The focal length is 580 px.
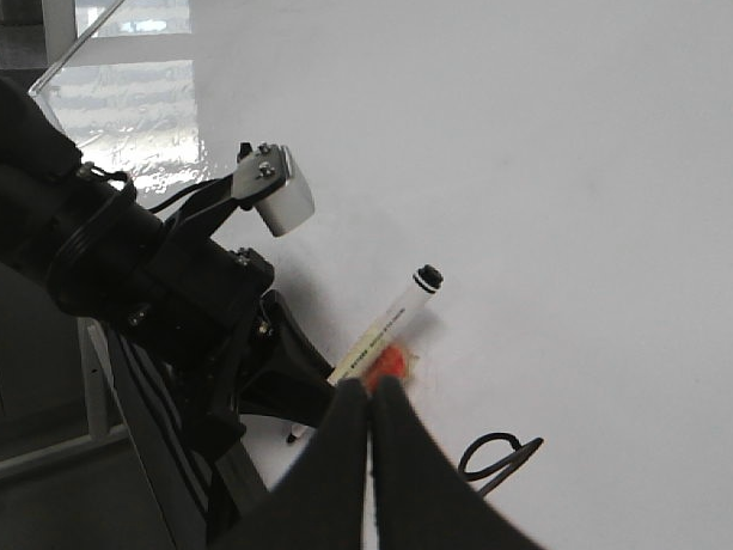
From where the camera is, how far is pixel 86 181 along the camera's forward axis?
26.7cm

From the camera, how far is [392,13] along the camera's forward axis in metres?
0.47

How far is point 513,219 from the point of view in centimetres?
34.1

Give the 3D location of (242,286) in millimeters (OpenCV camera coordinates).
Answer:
(-62, 6, 293)

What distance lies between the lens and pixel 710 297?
0.893 feet

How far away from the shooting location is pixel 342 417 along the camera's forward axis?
0.304 feet

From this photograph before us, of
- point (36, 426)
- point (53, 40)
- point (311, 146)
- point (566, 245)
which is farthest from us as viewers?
point (36, 426)

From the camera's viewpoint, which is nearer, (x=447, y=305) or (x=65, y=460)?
(x=447, y=305)

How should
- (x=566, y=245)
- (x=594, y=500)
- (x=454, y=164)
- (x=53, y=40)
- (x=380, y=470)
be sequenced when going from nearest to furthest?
1. (x=380, y=470)
2. (x=594, y=500)
3. (x=566, y=245)
4. (x=454, y=164)
5. (x=53, y=40)

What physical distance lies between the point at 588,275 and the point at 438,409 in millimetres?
107

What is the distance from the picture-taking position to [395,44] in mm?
459

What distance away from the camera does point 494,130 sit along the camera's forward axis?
37.4 centimetres

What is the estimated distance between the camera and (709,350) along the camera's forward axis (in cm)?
26.4

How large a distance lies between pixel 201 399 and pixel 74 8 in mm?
719

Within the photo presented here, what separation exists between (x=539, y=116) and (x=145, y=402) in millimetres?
557

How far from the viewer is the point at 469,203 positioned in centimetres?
36.1

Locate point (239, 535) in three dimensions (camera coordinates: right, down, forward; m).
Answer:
(-0.014, 0.028, 0.065)

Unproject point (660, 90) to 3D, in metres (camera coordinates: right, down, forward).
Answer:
(0.164, -0.103, 0.325)

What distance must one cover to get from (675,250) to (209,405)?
23.5cm

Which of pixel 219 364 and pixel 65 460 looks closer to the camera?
pixel 219 364

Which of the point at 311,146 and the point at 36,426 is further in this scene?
the point at 36,426

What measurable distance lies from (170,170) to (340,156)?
0.20m

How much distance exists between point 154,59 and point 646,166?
553mm
